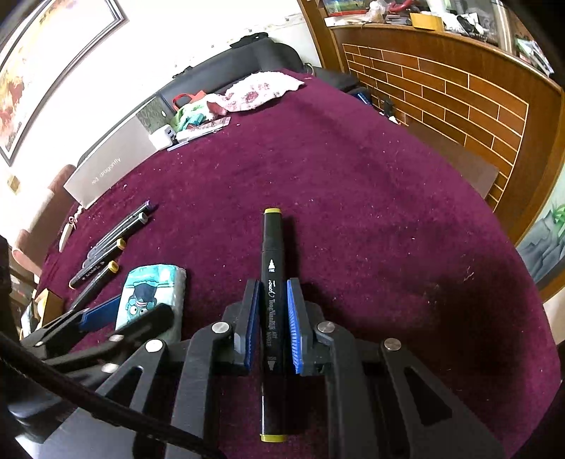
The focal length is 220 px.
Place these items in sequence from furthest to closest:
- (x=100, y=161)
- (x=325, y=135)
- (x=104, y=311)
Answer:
(x=100, y=161) > (x=325, y=135) > (x=104, y=311)

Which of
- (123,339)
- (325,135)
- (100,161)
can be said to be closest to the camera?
(123,339)

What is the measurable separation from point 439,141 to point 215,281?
757 mm

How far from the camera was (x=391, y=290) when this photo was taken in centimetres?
10.2

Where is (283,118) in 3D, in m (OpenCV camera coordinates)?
(0.016, -0.150, 0.260)

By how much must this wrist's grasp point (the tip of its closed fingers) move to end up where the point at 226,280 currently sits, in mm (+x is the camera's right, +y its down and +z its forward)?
(-32, -3, 18)

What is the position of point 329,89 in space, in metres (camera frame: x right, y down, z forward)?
(0.088, -0.215, 0.268)

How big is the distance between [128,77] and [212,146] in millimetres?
1529

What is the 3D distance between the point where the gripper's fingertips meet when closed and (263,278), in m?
0.01

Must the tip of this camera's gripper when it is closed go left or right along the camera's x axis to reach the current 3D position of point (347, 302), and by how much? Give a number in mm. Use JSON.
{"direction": "right", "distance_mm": 40}

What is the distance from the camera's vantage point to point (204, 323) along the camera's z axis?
0.13m

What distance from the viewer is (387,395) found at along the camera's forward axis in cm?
4.7

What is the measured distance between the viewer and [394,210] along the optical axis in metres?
0.13

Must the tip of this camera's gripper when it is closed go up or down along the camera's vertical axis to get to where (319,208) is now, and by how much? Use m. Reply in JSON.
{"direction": "up", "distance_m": 0.054}

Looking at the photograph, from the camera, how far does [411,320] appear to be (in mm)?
88

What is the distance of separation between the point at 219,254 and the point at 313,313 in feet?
0.32

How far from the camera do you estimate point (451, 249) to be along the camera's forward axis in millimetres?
96

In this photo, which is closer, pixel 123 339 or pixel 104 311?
pixel 123 339

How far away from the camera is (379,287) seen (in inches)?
4.16

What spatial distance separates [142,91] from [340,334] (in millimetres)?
1763

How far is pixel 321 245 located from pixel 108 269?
0.744 ft

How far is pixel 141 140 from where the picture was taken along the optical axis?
13.77 inches

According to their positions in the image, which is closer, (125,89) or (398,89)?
(398,89)

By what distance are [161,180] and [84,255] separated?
0.655ft

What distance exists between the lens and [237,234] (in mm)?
169

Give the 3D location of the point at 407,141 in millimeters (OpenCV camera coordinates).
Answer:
(123, -82, 156)

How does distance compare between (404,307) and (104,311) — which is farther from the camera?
(104,311)
